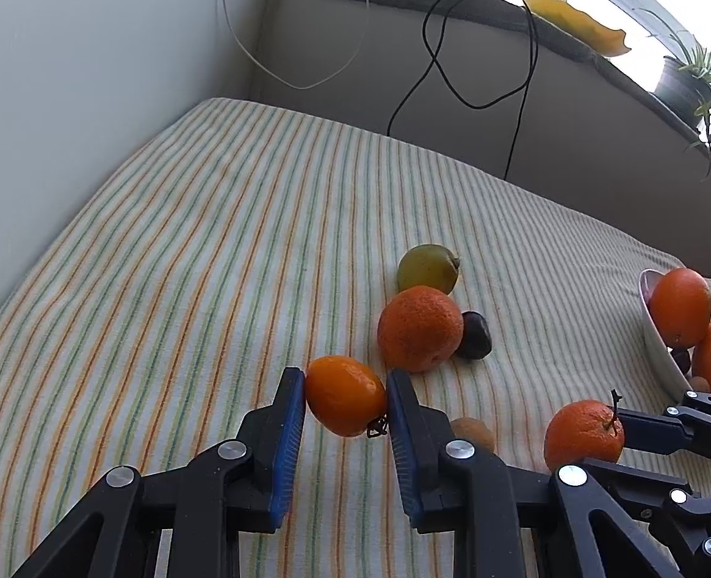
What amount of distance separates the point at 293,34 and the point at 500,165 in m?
0.379

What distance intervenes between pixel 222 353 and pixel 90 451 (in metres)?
0.070

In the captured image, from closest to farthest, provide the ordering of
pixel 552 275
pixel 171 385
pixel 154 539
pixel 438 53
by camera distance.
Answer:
1. pixel 154 539
2. pixel 171 385
3. pixel 552 275
4. pixel 438 53

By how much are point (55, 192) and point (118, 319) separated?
96 millimetres

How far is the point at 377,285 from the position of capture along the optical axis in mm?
204

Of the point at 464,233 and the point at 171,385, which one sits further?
the point at 464,233

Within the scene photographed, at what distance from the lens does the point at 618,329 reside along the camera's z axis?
24.9cm

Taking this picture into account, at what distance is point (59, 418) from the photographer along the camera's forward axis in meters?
0.105

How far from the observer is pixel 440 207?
0.279 metres

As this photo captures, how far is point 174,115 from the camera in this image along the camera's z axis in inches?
11.09

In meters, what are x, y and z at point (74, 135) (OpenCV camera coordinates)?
(-0.162, -0.088, 0.158)

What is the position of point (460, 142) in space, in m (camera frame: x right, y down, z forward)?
(0.163, -0.226, 0.534)

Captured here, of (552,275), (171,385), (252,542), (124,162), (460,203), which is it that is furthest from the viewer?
(460,203)

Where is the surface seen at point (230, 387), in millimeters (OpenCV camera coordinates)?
(-50, 40, 141)

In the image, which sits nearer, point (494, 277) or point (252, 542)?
point (252, 542)

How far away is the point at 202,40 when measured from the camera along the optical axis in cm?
27.6

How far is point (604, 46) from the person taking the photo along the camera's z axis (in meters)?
0.407

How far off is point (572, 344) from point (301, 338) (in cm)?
18.0

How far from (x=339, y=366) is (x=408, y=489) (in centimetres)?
4.7

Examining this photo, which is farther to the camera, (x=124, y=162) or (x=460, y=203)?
(x=460, y=203)

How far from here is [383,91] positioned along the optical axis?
19.01 inches

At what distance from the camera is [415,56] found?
0.443 metres

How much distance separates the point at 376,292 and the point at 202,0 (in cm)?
29.5
